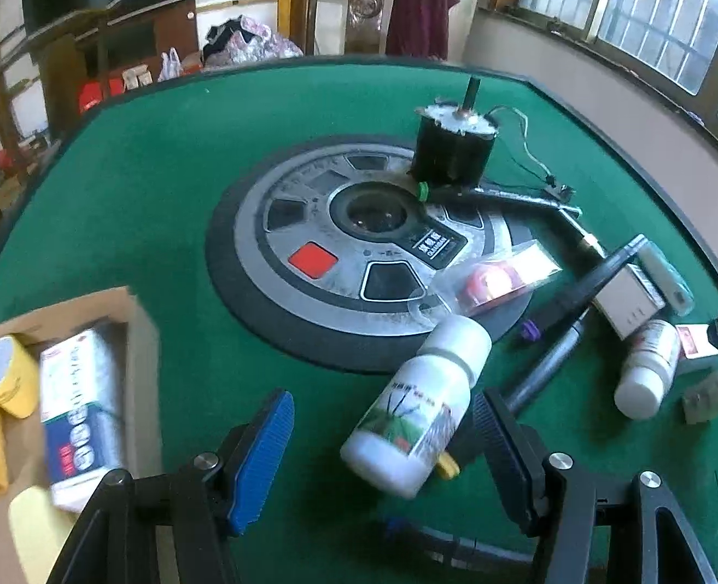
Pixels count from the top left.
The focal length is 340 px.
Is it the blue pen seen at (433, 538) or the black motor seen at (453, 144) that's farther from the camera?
black motor
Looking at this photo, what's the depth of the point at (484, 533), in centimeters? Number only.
11
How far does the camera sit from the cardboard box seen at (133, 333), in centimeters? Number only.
12
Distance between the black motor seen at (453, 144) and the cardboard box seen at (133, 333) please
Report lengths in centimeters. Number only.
22
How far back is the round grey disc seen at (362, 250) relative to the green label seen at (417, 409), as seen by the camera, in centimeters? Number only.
9
